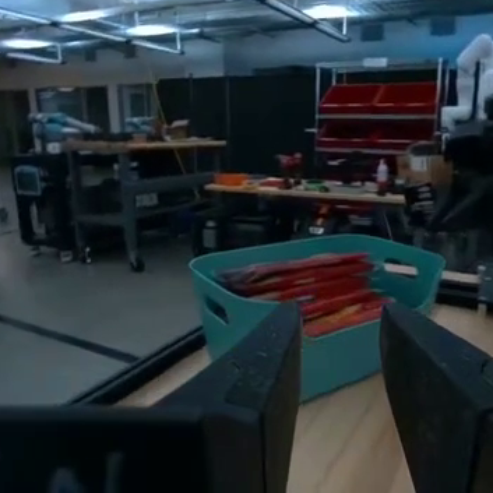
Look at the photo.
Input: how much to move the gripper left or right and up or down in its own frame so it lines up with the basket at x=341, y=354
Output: 2.4 cm to the right, 20.0 cm down
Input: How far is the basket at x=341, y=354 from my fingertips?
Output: 35.5 cm
